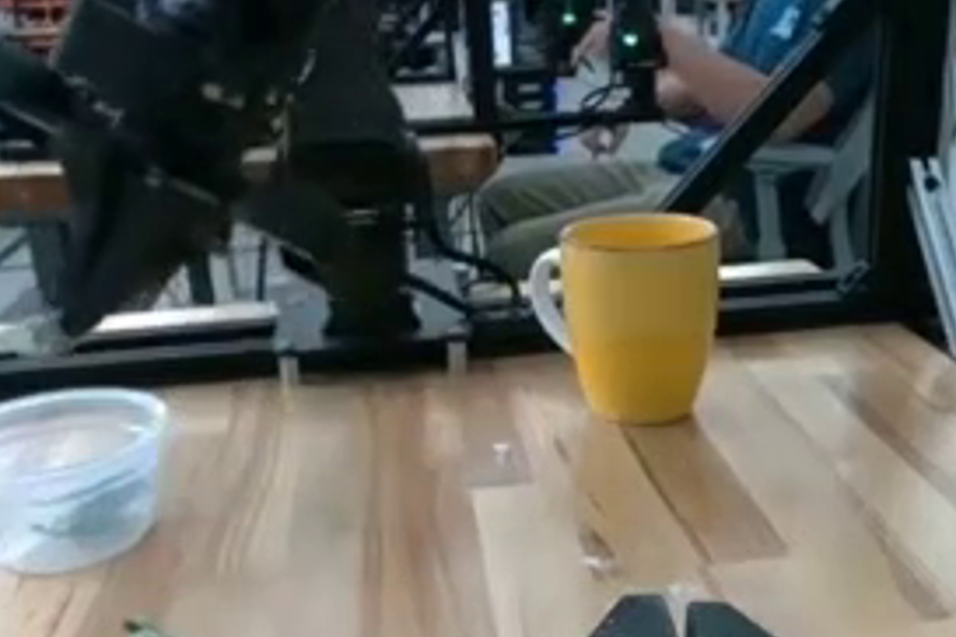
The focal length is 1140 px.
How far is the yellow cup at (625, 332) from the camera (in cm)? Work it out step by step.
True size ≈ 11.5 cm
Edge pixels: (625, 215), (625, 421)
Size in the image = 421 - 215 = 206 px
Distance from the camera = focal length * true size / size in the image = 1140 * 11.5 / 206 = 63.6 cm
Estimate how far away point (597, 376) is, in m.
0.628
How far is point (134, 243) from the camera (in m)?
0.482
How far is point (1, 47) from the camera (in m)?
0.483
